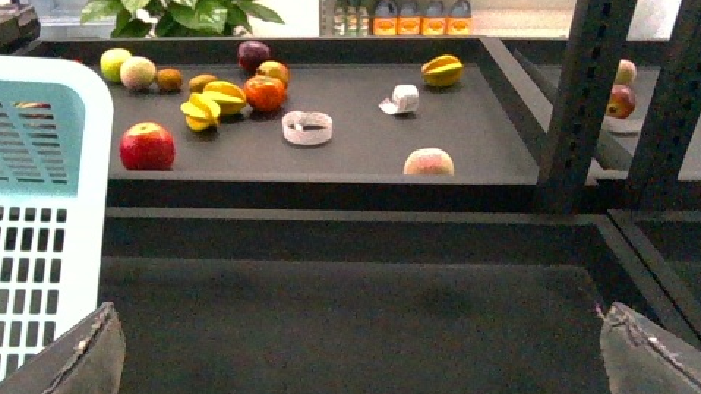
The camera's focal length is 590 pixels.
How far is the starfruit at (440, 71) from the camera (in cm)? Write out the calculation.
Real size ≈ 8.7 cm
Endpoints: (425, 80), (460, 62)
Apparent size = √((460 - 425)² + (80 - 62)²) = 39 px
Depth = focal length × real size / apparent size = 590 × 8.7 / 39 = 131.6 cm
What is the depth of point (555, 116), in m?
0.758
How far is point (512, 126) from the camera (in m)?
1.146
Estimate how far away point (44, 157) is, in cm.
43.9
